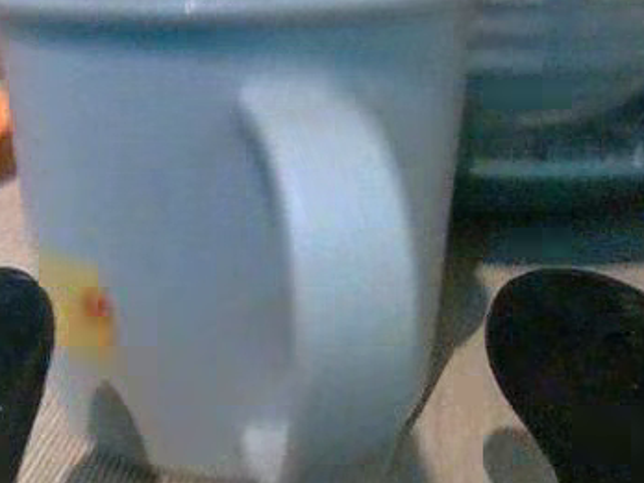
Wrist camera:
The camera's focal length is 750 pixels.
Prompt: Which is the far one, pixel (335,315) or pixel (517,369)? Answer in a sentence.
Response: The farther one is pixel (517,369).

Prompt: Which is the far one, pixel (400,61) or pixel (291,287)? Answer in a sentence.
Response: The farther one is pixel (400,61).

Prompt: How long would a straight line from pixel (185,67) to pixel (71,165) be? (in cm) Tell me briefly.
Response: roughly 2.3 cm

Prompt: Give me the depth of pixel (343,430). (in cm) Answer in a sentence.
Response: Its depth is about 8.3 cm.

